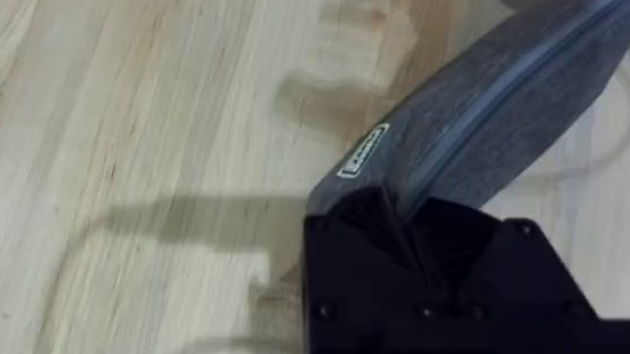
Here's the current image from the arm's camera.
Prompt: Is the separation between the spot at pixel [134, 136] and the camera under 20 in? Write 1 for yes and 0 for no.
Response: 1

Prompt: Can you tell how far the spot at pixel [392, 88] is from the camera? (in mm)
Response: Its depth is about 288 mm.

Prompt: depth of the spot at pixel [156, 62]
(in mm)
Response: Close to 270 mm.

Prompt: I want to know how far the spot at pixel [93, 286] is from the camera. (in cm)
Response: Somewhere near 24.3 cm.

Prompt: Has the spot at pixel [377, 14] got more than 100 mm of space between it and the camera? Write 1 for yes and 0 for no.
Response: 1

